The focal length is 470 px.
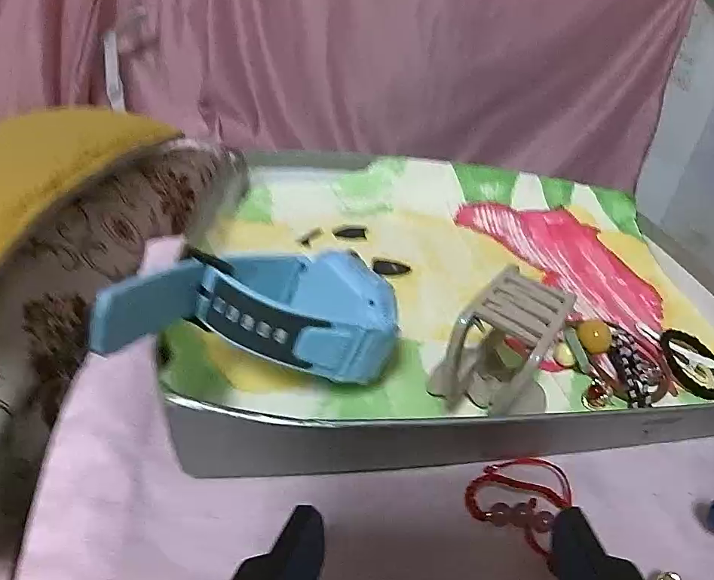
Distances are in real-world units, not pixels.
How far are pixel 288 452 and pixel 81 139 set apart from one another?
0.58 meters

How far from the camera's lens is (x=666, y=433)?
16.3 cm

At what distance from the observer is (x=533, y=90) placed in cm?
113.1

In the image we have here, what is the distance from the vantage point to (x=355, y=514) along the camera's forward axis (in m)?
0.13

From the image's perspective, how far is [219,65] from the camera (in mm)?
1120

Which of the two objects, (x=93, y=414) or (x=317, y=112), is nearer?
(x=93, y=414)

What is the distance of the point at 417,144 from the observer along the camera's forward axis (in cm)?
124.6

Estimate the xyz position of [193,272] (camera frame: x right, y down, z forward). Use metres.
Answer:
(-0.053, -0.008, 0.145)

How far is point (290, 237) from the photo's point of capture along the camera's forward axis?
280 mm

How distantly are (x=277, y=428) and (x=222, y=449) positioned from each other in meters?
0.02

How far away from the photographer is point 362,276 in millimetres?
170

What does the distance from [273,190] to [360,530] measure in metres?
0.25

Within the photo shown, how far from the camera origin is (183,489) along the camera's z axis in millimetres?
134

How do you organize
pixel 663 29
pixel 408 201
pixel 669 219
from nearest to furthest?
pixel 408 201
pixel 663 29
pixel 669 219

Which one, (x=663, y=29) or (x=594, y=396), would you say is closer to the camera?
(x=594, y=396)

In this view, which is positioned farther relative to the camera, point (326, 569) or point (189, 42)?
point (189, 42)

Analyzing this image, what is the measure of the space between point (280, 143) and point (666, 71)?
1.15 meters

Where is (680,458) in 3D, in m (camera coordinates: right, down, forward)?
(0.147, 0.071, 0.164)

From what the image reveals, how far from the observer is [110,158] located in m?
0.54

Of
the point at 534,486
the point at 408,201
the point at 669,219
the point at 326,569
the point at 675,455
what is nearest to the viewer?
the point at 326,569

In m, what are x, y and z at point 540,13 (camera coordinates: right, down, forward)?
(0.424, -0.759, 0.999)

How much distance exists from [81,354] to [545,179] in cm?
48.6

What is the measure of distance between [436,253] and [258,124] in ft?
3.61
